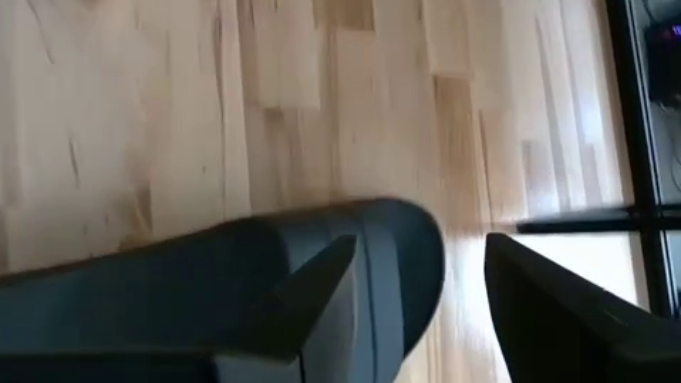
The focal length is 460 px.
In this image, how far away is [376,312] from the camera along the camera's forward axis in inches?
8.43

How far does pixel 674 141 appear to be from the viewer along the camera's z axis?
256.7 centimetres

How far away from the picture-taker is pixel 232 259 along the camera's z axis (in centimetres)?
19.3

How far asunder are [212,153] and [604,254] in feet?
1.206

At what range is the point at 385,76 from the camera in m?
0.284

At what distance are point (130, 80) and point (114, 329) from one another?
0.335 feet

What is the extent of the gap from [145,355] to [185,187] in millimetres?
185

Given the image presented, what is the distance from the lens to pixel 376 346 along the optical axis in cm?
21.4

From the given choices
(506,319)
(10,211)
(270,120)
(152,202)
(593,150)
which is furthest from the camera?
(593,150)

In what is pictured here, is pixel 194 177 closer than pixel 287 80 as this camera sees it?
Yes

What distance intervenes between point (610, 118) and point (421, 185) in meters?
0.278

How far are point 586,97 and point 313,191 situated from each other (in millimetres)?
315

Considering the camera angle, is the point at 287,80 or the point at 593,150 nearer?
the point at 287,80

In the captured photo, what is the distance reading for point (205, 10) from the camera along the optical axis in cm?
22.6

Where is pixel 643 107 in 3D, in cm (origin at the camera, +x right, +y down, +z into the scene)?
(31.3, -8.6, 44.3)

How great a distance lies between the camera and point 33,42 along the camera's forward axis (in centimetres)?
18.8

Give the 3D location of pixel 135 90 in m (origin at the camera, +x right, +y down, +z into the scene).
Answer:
(-0.088, -0.044, 0.206)

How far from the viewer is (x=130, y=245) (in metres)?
0.200

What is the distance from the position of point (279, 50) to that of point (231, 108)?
4.4 cm

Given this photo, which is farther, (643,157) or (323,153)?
(643,157)

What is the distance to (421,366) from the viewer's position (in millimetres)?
278

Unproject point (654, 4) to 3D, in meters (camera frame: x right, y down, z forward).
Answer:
(1.976, -1.172, 2.661)

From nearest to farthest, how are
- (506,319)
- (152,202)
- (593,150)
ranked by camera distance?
1. (506,319)
2. (152,202)
3. (593,150)
